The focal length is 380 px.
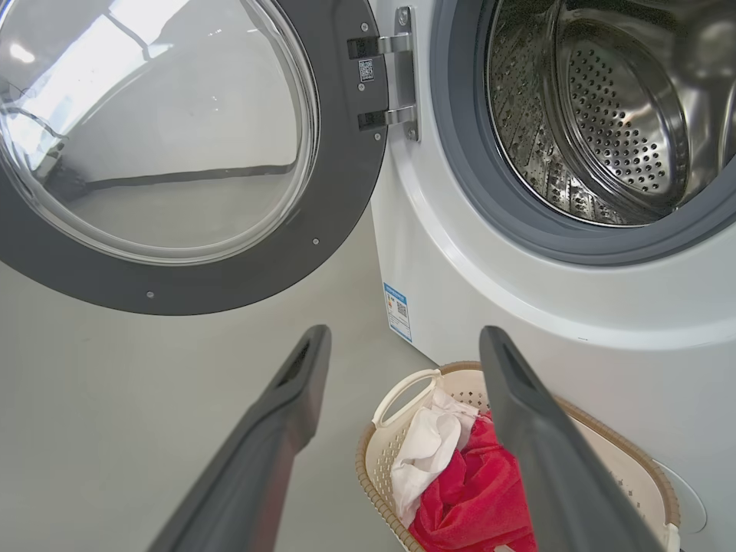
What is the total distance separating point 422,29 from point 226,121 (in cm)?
23.0

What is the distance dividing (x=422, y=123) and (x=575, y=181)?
13.52 inches

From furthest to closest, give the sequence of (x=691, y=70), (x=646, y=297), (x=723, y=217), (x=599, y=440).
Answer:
(x=691, y=70) > (x=599, y=440) > (x=646, y=297) > (x=723, y=217)

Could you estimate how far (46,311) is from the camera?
915mm

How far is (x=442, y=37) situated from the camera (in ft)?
1.260

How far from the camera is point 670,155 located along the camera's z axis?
21.74 inches

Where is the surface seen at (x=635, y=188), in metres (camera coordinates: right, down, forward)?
(0.454, -0.148, 0.605)

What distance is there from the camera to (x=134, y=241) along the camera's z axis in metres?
0.414

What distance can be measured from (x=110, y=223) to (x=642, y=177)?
756mm

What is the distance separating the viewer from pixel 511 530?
355 mm

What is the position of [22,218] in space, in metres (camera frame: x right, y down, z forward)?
(-0.329, -0.055, 0.369)

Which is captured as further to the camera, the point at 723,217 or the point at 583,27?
the point at 583,27

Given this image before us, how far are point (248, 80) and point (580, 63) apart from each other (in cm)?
50.7

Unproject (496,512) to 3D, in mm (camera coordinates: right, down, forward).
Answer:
(124, 229, 352)

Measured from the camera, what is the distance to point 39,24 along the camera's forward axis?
0.312 meters

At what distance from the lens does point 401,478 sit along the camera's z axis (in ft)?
1.269

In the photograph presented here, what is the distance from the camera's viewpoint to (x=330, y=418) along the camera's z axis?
0.602 m

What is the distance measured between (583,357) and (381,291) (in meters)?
0.526

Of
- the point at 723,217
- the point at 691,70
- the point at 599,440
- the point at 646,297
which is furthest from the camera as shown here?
the point at 691,70

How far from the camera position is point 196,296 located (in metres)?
0.473

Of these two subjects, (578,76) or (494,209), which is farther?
(578,76)

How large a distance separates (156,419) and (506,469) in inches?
21.85
